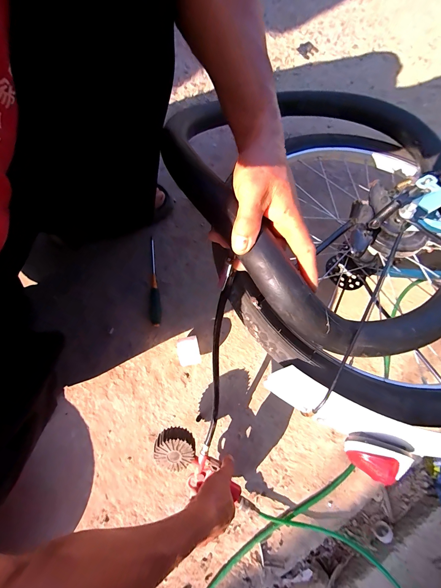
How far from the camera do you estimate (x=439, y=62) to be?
882 mm

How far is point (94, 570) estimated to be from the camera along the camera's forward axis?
0.219 m

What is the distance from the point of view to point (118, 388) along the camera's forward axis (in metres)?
0.536

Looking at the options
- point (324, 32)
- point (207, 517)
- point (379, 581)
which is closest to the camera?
point (207, 517)

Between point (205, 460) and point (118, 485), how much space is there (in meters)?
0.197

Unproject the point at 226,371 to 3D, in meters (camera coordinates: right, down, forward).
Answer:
(0.010, 0.173, 0.566)

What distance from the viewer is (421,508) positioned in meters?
0.566

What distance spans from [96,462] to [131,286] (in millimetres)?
373

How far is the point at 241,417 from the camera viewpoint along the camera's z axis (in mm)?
548

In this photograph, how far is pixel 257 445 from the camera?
53.8 cm

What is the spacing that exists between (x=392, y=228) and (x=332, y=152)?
0.783 feet

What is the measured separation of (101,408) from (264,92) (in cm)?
59.0

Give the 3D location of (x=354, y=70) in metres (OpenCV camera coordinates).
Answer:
(0.416, -0.697, 0.860)

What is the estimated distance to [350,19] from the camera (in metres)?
0.908

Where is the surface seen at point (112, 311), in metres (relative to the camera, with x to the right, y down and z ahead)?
(-0.250, 0.041, 0.580)

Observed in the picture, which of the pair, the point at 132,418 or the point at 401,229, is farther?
the point at 132,418

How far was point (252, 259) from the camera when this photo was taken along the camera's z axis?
0.277m

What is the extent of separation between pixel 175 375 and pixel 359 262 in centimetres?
41.9

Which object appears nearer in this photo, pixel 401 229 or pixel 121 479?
pixel 401 229

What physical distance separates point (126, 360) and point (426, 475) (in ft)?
2.366

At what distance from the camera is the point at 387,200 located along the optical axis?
378 mm

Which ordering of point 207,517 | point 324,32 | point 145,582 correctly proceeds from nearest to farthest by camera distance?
point 145,582 → point 207,517 → point 324,32
